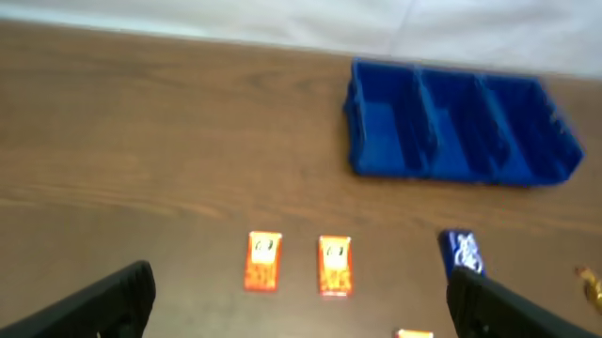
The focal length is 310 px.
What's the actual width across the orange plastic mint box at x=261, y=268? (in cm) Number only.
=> 3.6
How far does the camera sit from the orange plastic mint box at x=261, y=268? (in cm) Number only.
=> 34.4
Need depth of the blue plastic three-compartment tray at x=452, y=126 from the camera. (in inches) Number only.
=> 19.5
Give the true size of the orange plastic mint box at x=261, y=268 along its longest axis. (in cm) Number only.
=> 6.5
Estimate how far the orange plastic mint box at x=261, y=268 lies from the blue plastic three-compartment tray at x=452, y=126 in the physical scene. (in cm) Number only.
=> 38.0
